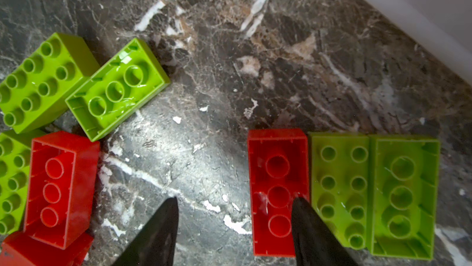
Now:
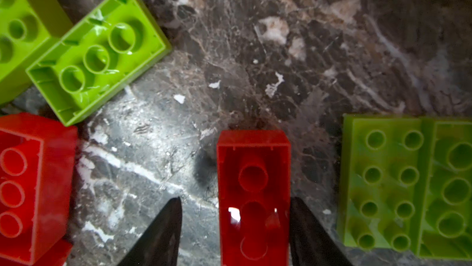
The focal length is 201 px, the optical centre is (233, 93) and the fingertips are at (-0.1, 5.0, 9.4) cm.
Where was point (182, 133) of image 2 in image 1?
[179, 147]
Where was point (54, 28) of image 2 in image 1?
[85, 70]
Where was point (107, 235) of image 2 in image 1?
[120, 231]
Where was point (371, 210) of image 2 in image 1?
[329, 213]
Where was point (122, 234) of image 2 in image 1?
[132, 230]
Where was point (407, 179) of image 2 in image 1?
[357, 186]
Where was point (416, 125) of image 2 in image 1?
[362, 142]
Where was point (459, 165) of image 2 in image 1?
[402, 176]
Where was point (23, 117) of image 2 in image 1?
[61, 134]
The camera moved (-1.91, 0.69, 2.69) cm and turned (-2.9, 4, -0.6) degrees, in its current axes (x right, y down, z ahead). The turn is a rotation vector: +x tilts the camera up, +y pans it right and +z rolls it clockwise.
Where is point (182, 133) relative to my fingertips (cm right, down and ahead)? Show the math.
Same point in image 1: (179, 147)
Lens distortion: small
Without the rotation = (179, 147) rotated by (2.9, -4, 0.6) degrees = (164, 137)
Shift in x = 164 - 182 = -18 px
Pixels from centre = 164 - 233 = -69 px
Depth = (focal length * move right - pixels from centre * move ahead) / shift = (201 * (-1.91) - (-69) * 2.69) / (-18) = (-383.91 - (-185.61)) / (-18) = -198.3 / (-18) = 11.0 cm
Right of the camera ~ -2.8 cm
Down from the camera ~ 2.0 cm
From the fingertips = (right, down, depth) - fingertips = (-2.8, 2.0, 11.0) - (-0.1, 5.0, 9.4) = (-2.7, -3.0, 1.6) cm
Is that point where the fingertips would close? no
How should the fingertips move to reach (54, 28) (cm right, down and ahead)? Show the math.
Same point in image 1: (85, 70)
Lens distortion: small, but non-square pixels can throw off triangulation
Depth by eye ~ 9.2 cm
Right of the camera ~ -8.3 cm
Down from the camera ~ -2.8 cm
From the fingertips = (right, down, depth) - fingertips = (-8.3, -2.8, 9.2) - (-0.1, 5.0, 9.4) = (-8.2, -7.8, -0.2) cm
Is that point where the fingertips would close? no
